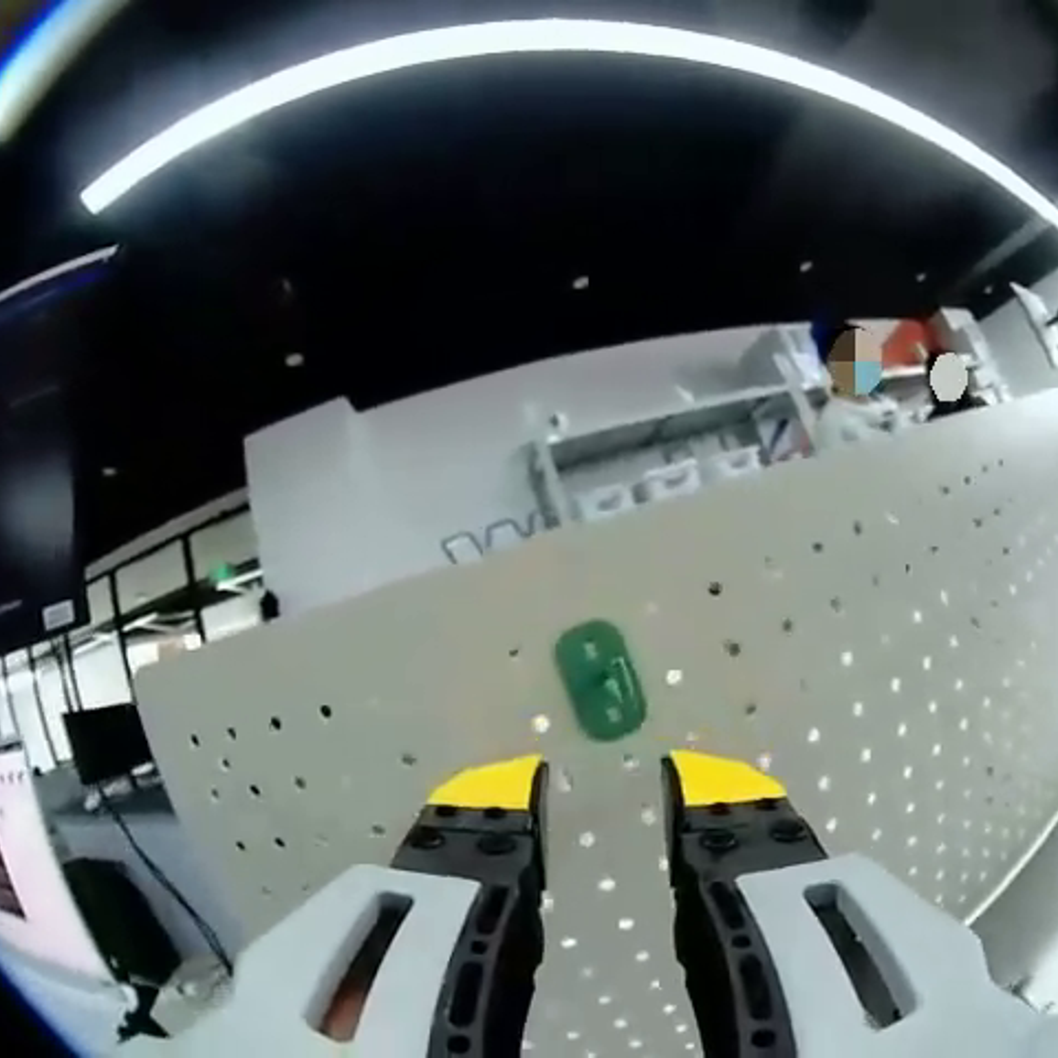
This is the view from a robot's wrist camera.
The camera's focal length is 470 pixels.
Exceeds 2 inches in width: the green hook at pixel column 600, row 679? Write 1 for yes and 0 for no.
0
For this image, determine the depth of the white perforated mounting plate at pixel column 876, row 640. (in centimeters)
18.2 centimeters
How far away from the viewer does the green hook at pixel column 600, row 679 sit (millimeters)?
163 millimeters
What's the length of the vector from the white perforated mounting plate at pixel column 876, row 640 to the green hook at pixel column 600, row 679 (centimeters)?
12.7 centimeters
